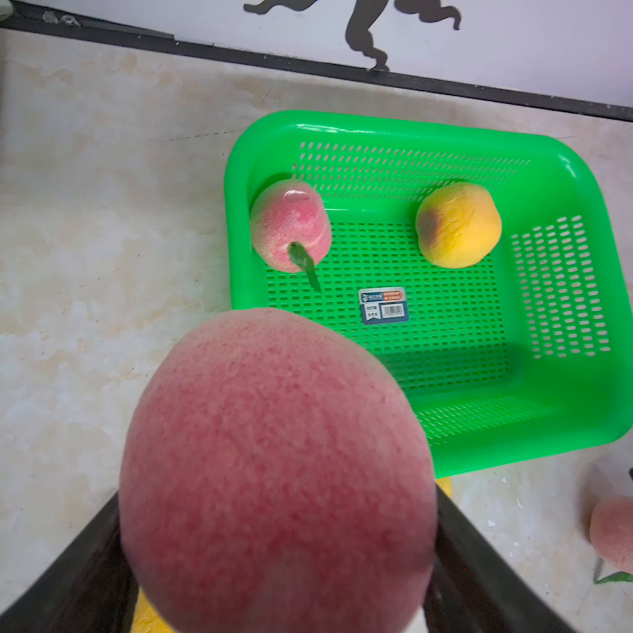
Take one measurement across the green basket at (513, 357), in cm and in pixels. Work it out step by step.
True span: about 25.6 cm
Edges: (396, 120), (463, 471)
Apparent span = sqrt((463 - 396)^2 + (471 - 120)^2) = 357 px
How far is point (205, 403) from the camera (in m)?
0.071
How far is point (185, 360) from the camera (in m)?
0.079
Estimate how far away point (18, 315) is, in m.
0.282
